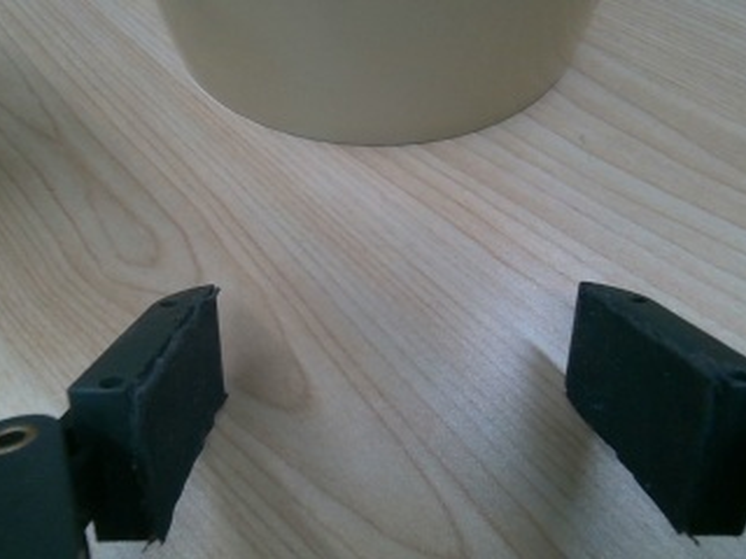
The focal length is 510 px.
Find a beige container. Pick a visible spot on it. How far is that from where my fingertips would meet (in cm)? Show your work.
Where the fingertips would meet: pixel (391, 308), depth ≈ 11.2 cm
Beige container: pixel (343, 71), depth ≈ 11.8 cm
Ahead = object depth − fingertip depth = 11.8 − 11.2 = 0.6 cm
Right of the fingertips ≈ -1.1 cm
Down from the fingertips ≈ -5.5 cm
Straight-line distance = √(ahead² + right² + down²) = √(0.6² + (-1.1)² + (-5.5)²) = 5.6 cm
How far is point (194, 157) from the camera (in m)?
0.136
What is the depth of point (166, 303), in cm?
7.9
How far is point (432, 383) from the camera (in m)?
0.104
